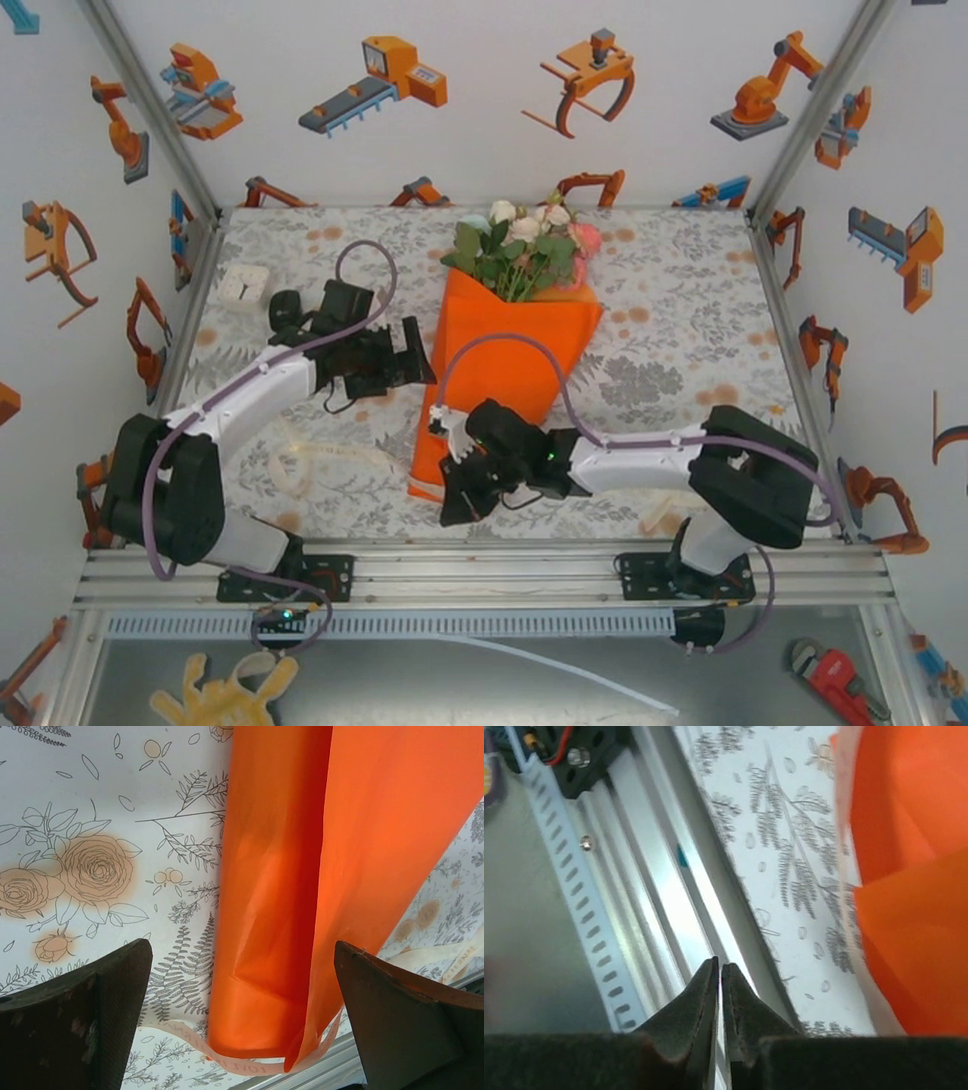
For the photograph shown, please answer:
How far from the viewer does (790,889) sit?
17.9 cm

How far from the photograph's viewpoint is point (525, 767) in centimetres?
30.9

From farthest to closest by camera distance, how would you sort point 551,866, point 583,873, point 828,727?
point 551,866
point 583,873
point 828,727

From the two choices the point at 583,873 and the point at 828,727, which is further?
the point at 583,873

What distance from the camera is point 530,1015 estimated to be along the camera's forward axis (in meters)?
0.36

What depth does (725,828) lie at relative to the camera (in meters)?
0.20

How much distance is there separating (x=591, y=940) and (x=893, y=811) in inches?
8.71

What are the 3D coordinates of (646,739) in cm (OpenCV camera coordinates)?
(-4.3, -9.1, 22.4)

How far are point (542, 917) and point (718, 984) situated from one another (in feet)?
0.82

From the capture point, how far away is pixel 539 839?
30.9 centimetres

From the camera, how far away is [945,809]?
11.1cm

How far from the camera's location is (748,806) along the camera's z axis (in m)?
0.19

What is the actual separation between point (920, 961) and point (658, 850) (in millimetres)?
160

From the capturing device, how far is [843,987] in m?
0.17

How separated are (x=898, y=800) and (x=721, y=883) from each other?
10.0cm

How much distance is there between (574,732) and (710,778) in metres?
0.10

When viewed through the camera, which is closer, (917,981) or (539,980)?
(917,981)

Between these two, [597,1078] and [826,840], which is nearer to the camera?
[597,1078]

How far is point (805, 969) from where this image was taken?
7.10 inches

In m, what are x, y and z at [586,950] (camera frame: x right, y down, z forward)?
(-0.098, 0.030, 0.289)

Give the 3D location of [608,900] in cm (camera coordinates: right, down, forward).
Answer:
(-7.5, -0.5, 26.4)

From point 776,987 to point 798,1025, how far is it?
2.0cm

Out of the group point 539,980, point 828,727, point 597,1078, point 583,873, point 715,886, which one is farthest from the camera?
point 539,980
